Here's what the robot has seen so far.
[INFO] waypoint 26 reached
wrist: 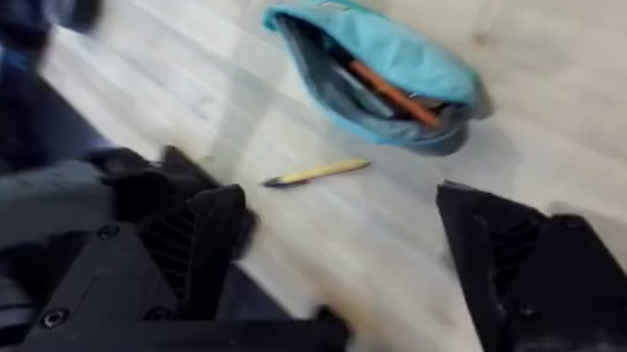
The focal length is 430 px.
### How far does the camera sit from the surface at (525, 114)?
Approximately 36.5 centimetres

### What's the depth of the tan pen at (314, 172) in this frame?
Approximately 48.5 centimetres

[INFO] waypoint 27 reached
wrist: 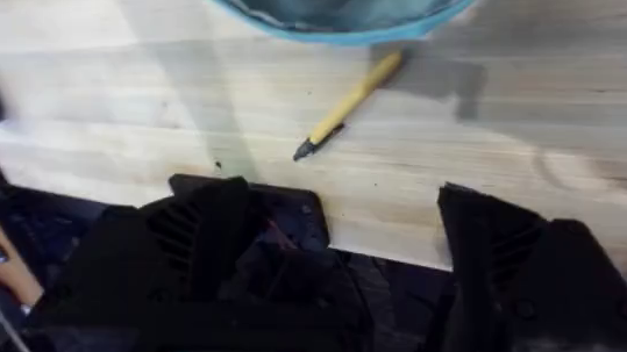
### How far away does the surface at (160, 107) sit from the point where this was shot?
Approximately 45.4 centimetres

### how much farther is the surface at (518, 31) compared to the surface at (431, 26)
Approximately 5.4 centimetres

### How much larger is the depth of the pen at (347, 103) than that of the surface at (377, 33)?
Approximately 12.5 centimetres

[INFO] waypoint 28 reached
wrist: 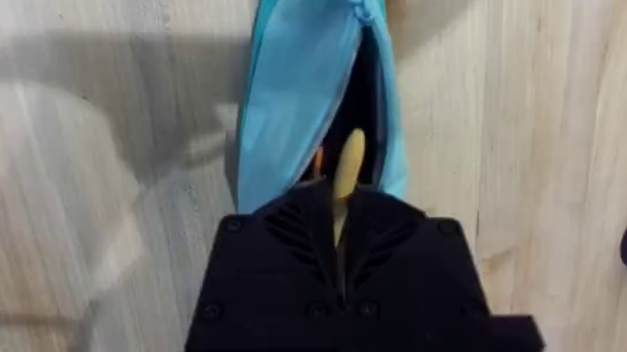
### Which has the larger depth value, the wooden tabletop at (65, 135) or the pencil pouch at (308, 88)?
The wooden tabletop

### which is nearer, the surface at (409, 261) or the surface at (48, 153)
The surface at (409, 261)

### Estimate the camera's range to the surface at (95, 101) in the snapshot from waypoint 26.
Approximately 77.1 centimetres

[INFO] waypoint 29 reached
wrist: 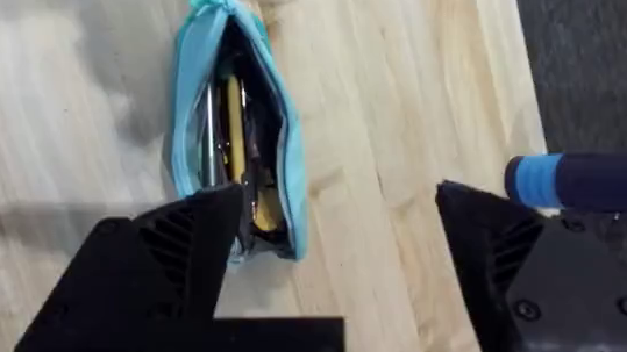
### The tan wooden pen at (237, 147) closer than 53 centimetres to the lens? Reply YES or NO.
YES

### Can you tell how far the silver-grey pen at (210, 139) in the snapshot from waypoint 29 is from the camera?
Approximately 36.1 centimetres

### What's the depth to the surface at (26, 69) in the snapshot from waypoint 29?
Approximately 33.6 centimetres

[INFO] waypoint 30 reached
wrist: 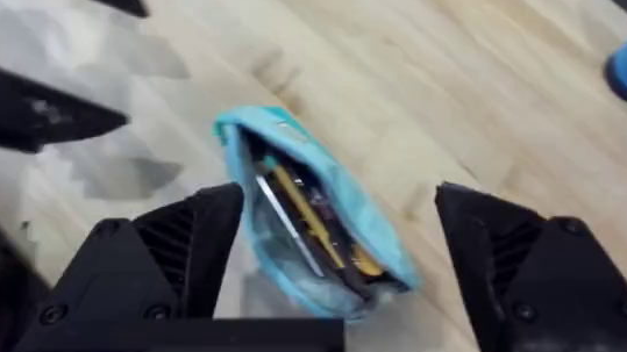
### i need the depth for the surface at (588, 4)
Approximately 51.7 centimetres

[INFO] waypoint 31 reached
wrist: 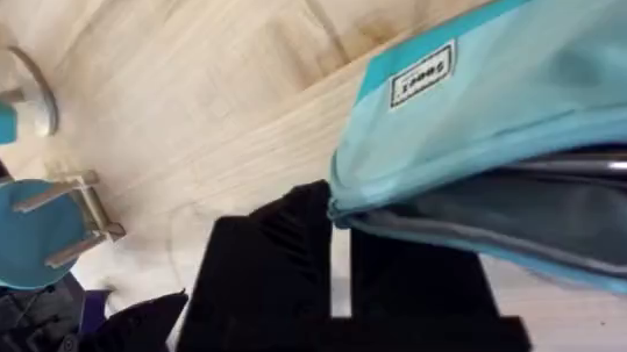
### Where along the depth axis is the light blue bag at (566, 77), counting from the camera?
Approximately 13.5 centimetres

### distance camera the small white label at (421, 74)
Approximately 19.7 centimetres

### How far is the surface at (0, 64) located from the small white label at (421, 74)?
Approximately 48.6 centimetres

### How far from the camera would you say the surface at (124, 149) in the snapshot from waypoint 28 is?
Approximately 25.2 centimetres

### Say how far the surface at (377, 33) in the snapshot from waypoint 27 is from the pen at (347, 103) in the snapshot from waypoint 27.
Approximately 12.6 centimetres

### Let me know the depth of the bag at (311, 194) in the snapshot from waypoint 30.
Approximately 40.5 centimetres

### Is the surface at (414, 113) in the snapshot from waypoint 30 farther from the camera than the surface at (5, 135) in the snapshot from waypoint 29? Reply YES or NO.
YES

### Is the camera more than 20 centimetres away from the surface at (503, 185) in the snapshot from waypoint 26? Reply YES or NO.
YES

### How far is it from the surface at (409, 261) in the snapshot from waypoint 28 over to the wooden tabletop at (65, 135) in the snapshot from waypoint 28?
Approximately 20.4 centimetres

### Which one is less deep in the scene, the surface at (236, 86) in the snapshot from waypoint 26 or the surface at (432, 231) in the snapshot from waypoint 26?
The surface at (432, 231) in the snapshot from waypoint 26

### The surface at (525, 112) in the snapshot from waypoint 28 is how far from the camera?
Approximately 35.3 centimetres

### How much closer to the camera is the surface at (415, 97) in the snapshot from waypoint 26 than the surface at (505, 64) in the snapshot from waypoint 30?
10.3 centimetres

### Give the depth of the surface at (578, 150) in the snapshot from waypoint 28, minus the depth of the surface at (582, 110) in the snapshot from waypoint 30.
-8.9 centimetres

